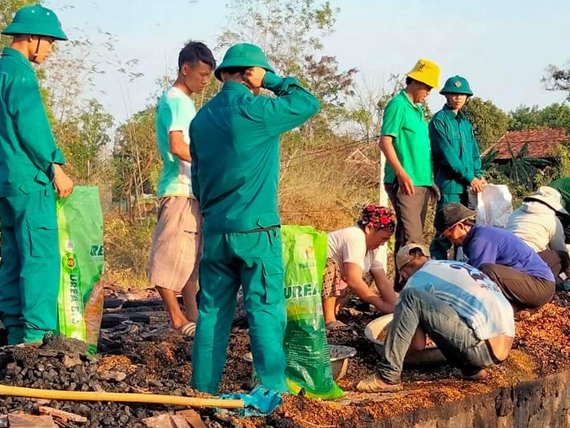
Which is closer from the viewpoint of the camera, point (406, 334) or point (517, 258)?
point (406, 334)

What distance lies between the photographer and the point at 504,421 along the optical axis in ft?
16.8

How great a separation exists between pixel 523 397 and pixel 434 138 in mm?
3188

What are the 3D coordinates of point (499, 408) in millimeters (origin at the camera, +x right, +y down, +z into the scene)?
(1379, 1251, 5036)

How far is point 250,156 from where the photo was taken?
4.07m

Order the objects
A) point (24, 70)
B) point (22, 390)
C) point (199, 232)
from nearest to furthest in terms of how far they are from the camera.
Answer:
1. point (22, 390)
2. point (24, 70)
3. point (199, 232)

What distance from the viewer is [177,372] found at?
15.8 feet

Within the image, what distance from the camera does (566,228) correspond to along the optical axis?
888 cm

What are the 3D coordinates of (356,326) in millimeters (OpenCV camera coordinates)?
(582, 918, 6406)

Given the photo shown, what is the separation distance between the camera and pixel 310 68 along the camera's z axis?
63.4 feet

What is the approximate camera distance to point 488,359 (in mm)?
5067

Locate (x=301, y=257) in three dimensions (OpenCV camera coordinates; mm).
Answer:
(99, 255, 4635)

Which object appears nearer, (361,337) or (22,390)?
(22,390)

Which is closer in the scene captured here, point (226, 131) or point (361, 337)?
point (226, 131)

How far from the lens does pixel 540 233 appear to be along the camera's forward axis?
7.48 m

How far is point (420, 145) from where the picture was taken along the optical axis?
7.02 m

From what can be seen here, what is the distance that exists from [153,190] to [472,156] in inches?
363

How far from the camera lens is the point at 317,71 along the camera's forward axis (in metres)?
19.8

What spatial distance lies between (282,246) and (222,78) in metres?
0.98

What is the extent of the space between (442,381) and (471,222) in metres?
1.43

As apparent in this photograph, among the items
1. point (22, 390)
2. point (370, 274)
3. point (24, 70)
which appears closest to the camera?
point (22, 390)

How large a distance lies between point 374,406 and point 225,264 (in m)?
1.11

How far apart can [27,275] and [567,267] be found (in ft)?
18.1
